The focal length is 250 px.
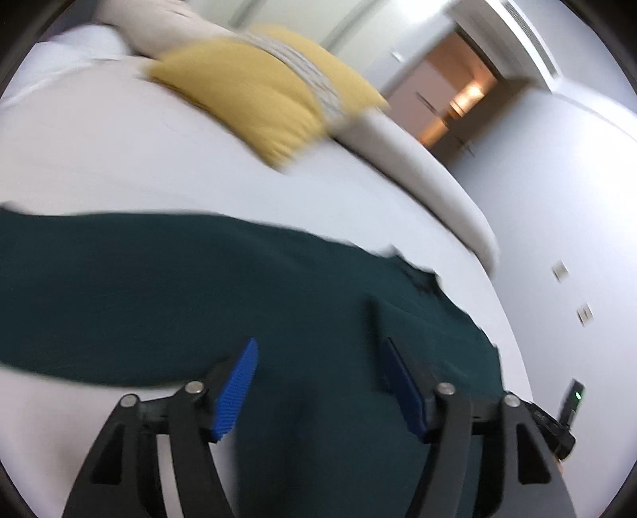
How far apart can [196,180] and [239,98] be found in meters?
0.201

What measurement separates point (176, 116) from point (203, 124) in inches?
1.82

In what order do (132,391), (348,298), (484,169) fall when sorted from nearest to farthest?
(132,391) → (348,298) → (484,169)

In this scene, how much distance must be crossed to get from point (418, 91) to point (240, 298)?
3323 mm

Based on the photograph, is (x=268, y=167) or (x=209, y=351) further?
(x=268, y=167)

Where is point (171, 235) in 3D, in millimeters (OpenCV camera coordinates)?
(-112, -31, 162)

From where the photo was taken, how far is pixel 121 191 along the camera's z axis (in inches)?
5.86

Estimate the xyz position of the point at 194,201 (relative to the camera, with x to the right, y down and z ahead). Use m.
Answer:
(-0.112, -0.068, 0.196)

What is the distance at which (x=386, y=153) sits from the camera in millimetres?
603

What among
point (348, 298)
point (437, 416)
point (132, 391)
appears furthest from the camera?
point (348, 298)

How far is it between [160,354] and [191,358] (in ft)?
0.063

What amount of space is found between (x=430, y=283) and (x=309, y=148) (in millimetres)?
340

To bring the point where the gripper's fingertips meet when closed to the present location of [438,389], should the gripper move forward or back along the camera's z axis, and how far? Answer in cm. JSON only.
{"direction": "back", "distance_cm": 5.9}

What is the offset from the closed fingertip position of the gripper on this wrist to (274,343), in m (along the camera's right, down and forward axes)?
(-0.030, 0.012, 0.035)

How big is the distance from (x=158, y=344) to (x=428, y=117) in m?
3.708

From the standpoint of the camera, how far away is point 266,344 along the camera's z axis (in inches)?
6.33

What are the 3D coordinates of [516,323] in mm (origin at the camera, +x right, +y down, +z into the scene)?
(1282, 306, 1183)

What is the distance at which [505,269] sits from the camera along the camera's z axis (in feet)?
4.476

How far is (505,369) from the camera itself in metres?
0.404

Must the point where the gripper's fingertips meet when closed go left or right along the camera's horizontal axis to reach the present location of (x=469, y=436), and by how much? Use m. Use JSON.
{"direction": "right", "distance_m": 0.044}

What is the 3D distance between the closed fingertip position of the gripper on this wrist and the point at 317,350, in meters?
0.055

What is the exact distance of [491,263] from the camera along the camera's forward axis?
84.8 cm

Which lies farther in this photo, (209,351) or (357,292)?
(357,292)

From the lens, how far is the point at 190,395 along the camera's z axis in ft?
0.222

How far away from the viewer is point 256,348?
11.4cm

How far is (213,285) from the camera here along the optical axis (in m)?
0.163

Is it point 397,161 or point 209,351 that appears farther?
point 397,161
